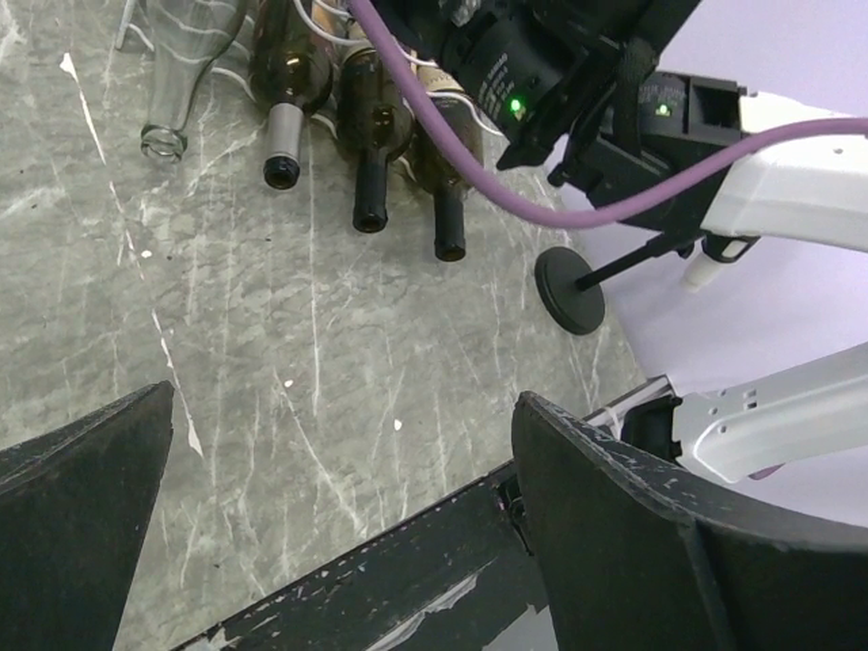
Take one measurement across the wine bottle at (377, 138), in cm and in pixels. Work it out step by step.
True span ≈ 6.7 cm
Edges: (338, 138), (410, 138)
Apparent span = 410 − 338 = 72 px
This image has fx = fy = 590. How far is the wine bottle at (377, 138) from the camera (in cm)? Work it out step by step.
Distance = focal length × true span ÷ apparent span = 590 × 6.7 ÷ 72 = 54.9 cm
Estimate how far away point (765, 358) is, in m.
0.70
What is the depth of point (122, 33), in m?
0.47
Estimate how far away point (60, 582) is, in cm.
9.5
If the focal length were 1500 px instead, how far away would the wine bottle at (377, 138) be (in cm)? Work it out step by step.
Distance = focal length × true span ÷ apparent span = 1500 × 6.7 ÷ 72 = 139.6 cm
